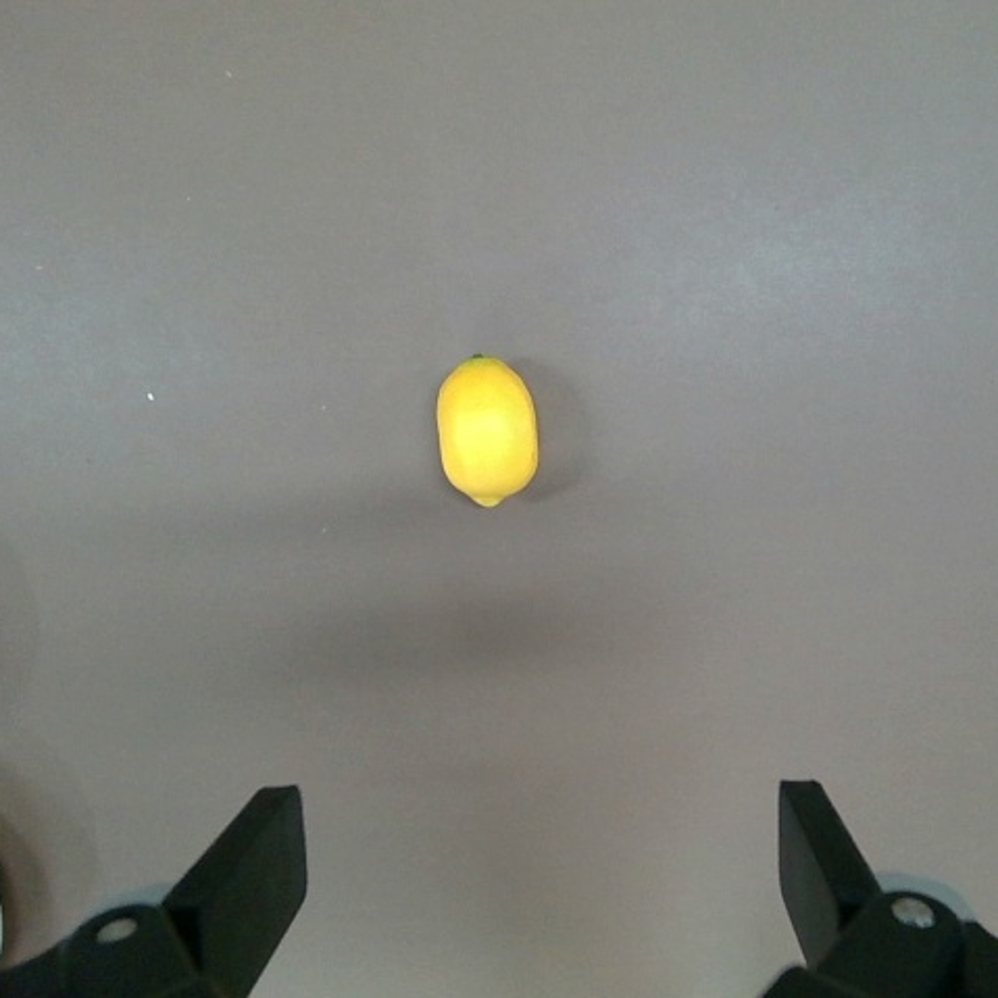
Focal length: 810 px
Query: What's the overall length of the lemon at (486, 407)? Measure in inches. No need to be exact. Number only.
Result: 4
Query: What distance separates the lemon at (486, 407) from the camera? Measure in inches. No need to be exact. Number only.
Result: 18
Query: Check whether the lemon at (486, 407) measures more than 1.4 inches from side to side.
Result: yes
